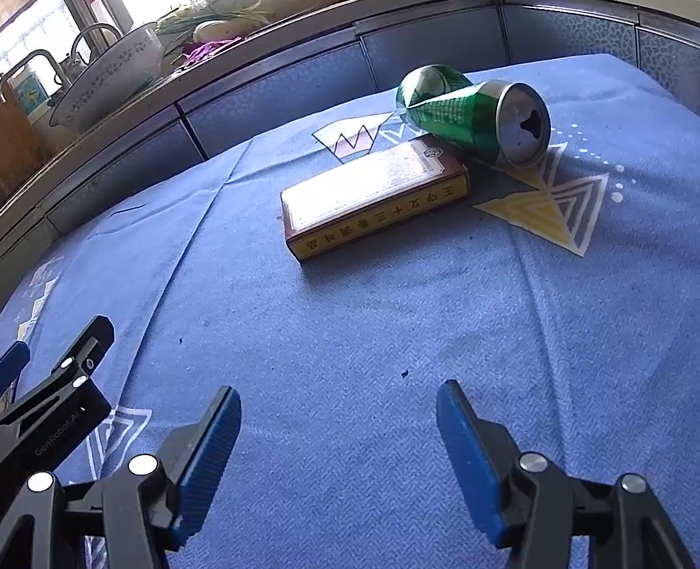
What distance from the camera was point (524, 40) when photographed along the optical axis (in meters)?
0.657

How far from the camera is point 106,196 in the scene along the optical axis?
63.0 cm

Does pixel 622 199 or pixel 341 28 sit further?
pixel 341 28

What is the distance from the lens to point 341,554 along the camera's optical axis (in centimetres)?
12.2

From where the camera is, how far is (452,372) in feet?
0.523

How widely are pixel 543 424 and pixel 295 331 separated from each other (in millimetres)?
138

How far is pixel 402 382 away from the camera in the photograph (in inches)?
6.51

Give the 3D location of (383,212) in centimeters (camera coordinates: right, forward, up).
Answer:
(2.1, 22.8, 4.5)

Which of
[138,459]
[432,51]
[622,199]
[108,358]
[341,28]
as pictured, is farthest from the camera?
[432,51]

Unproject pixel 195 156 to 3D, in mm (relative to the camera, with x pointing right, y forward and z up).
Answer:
(-305, 663, 257)

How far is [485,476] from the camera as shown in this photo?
0.238 ft

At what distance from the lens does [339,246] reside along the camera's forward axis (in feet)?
0.791

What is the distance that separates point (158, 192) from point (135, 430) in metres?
0.381

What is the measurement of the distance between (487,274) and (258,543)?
0.175 metres

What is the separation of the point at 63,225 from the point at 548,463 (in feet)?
2.882

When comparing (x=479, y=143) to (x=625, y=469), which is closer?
(x=625, y=469)

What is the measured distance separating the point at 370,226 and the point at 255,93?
56.0 cm

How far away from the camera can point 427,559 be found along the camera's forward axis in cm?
11.1

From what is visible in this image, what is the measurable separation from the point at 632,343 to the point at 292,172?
30.6cm

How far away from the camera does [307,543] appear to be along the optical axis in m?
0.128

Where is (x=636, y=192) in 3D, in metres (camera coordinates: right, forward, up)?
(0.177, 0.173, 0.058)

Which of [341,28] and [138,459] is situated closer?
[138,459]

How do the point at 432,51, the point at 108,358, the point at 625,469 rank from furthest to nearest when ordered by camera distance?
the point at 432,51 > the point at 108,358 > the point at 625,469
